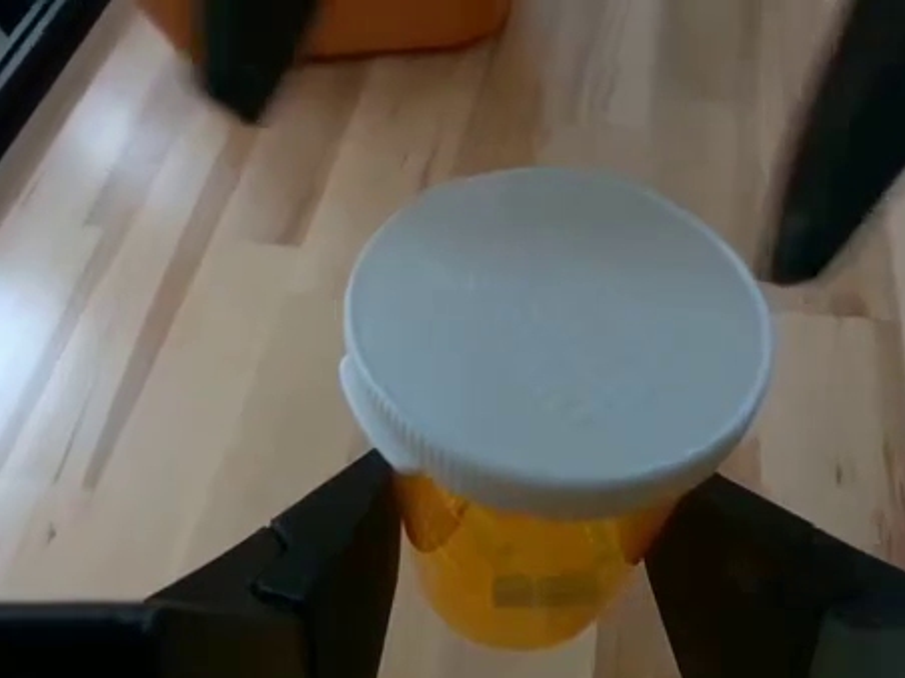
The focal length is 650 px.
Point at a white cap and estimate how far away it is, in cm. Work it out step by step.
Position in the image: (555, 367)
Endpoints: (344, 324), (769, 362)
Size in pixels = √((769 - 344)² + (362 - 324)²) = 427 px
Real size ≈ 4.2 cm
Distance from the camera = focal length · real size / size in pixels = 650 · 4.2 / 427 = 6.4 cm
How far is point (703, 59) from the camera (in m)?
0.281
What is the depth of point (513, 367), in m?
0.062
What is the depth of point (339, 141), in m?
0.292
